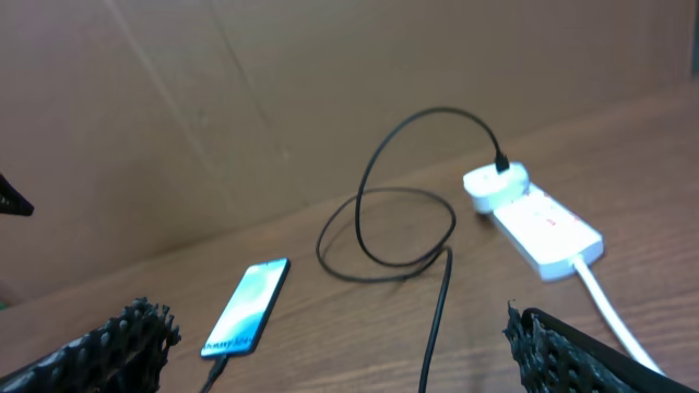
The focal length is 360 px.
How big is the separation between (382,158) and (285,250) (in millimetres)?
233

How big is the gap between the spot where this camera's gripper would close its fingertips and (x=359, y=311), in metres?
0.310

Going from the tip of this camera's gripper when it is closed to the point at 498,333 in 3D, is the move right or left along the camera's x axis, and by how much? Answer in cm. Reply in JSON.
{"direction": "right", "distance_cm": 13.2}

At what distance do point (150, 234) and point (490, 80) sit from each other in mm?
712

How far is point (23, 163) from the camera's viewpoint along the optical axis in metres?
0.667

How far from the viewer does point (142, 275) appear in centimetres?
69.5

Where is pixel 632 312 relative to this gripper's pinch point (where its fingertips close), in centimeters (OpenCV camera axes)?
(22.5, 5.8, 18.1)

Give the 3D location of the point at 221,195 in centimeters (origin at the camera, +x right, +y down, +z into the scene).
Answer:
(-24.1, 0.2, 68.1)

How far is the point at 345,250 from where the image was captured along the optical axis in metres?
0.504

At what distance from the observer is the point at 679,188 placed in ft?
1.198

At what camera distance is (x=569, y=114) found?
58.6 centimetres

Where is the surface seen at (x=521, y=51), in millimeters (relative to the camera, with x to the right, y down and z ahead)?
(271, -222, 545)

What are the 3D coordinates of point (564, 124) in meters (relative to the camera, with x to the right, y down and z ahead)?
(0.354, -0.114, 0.572)

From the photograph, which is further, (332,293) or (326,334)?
(332,293)

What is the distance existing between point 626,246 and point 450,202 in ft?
0.702

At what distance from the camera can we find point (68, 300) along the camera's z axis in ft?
2.404

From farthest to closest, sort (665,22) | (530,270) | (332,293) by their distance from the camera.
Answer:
1. (665,22)
2. (332,293)
3. (530,270)

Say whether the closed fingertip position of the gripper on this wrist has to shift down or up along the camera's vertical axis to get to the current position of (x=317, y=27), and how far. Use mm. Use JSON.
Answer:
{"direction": "up", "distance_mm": 290}

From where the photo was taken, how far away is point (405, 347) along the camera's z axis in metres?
0.329

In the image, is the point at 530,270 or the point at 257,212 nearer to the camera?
the point at 530,270

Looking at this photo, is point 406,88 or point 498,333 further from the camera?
point 406,88

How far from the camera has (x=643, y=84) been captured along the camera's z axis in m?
0.563

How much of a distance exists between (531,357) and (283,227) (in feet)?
1.893

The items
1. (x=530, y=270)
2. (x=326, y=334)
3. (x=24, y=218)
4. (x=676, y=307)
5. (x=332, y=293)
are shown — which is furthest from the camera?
(x=24, y=218)

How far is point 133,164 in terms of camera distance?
65.8 cm

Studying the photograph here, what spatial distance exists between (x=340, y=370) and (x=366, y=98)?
0.413 metres

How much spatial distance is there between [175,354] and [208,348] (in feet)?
0.207
